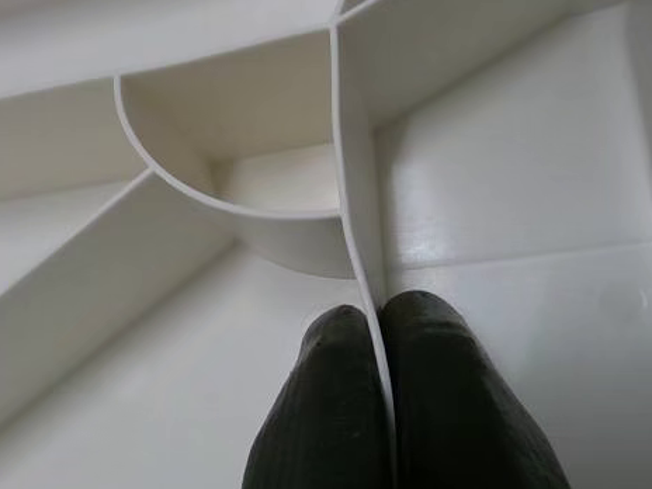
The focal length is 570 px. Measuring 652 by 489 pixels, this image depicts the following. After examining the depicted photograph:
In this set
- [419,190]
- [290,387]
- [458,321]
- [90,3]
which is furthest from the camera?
[90,3]

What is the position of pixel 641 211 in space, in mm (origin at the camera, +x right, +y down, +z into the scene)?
(56, -6, 101)

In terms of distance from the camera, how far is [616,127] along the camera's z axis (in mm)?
115

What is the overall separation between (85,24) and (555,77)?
13.7cm

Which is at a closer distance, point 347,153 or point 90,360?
point 347,153

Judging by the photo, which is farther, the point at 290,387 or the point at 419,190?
the point at 419,190

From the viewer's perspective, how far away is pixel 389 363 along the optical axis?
0.08m

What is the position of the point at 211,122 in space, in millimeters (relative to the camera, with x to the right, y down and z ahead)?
(-26, -27, 130)

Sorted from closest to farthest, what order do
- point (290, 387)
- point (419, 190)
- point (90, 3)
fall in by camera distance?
1. point (290, 387)
2. point (419, 190)
3. point (90, 3)

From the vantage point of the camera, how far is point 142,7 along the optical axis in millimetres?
170

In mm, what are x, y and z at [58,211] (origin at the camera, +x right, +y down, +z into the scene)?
(-74, -9, 158)

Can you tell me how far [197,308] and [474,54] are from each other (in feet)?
0.28

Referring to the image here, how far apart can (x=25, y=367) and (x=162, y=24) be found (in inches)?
3.93

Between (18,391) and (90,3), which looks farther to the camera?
(90,3)

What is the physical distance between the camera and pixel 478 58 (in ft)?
0.42

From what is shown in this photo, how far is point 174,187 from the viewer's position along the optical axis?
0.11 meters

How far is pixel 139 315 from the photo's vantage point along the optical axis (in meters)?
0.14

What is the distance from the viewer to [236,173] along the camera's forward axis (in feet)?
0.47

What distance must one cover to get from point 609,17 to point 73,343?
141mm

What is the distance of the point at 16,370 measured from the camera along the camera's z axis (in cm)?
13.1

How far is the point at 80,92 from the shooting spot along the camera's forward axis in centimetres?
12.4

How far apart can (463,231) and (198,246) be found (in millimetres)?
59
